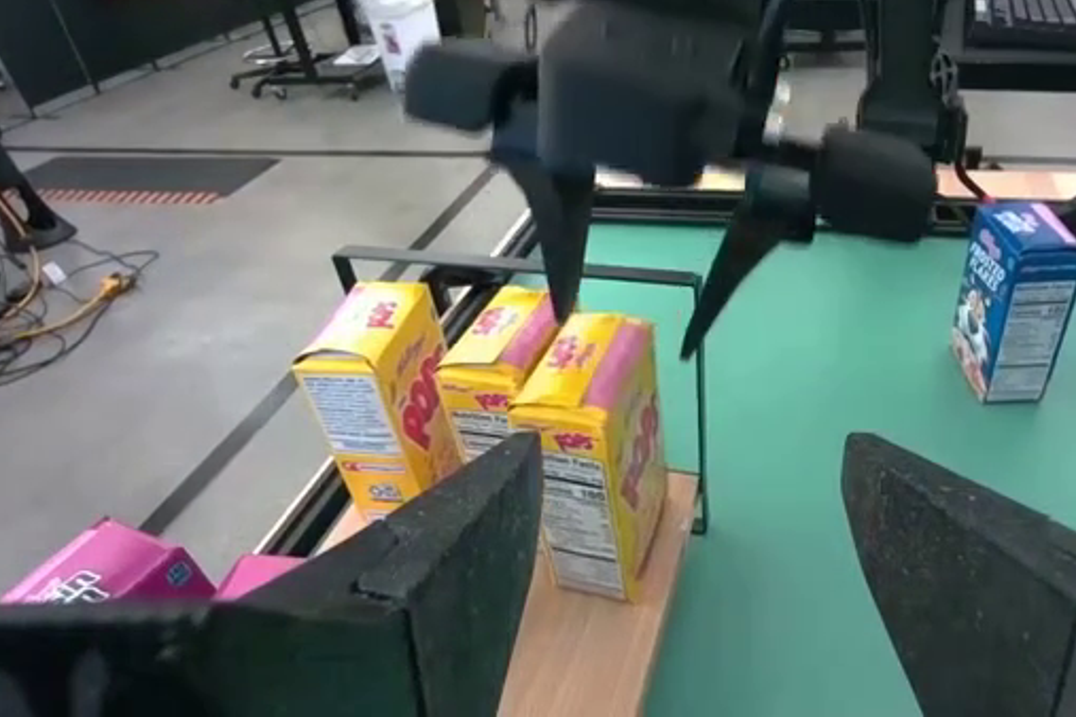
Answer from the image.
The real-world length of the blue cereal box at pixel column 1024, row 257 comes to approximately 135 mm.
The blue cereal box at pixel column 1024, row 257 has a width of 72 mm.
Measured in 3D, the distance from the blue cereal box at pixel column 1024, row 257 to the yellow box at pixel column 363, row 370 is 379 mm.
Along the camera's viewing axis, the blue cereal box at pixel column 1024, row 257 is 414 mm out.
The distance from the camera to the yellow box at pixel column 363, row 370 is 306 mm.
